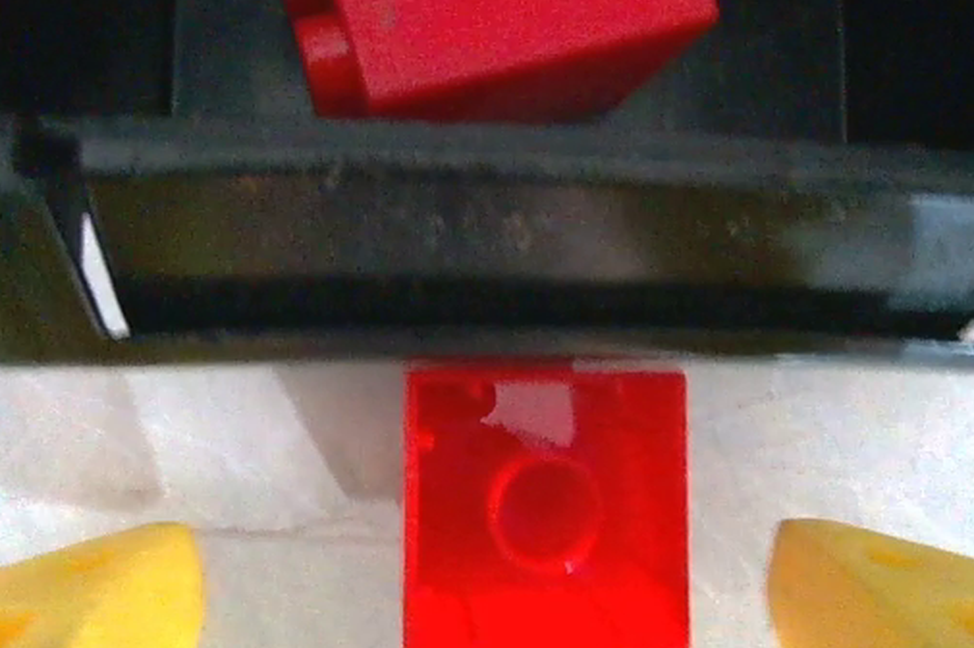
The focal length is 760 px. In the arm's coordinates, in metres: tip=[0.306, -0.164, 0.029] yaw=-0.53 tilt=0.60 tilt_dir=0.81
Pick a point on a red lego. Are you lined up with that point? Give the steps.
Red lego: at (544, 540)
Where the gripper would land, going straight down: (483, 562)
Gap right in the image ≈ 0.006 m
Gap up in the image ≈ 0.004 m
Image right, in the arm's axes = (cos(yaw), sin(yaw)) = (cos(-0.53), sin(-0.53)) = (0.863, -0.506)
Image up, in the arm's axes = (-sin(yaw), cos(yaw)) = (0.506, 0.863)
Move = gap right × image right + gap up × image up = 0.006 × (0.863, -0.506) + 0.004 × (0.506, 0.863) = (0.007, 0.000) m
Target = tip + move = (0.306, -0.164) + (0.007, 0.000) = (0.313, -0.164) m
Length of the move = √(0.007² + 0.000²) = 0.007 m
Lined up (within 0.02 m)? 0.007 < 0.02, so yes
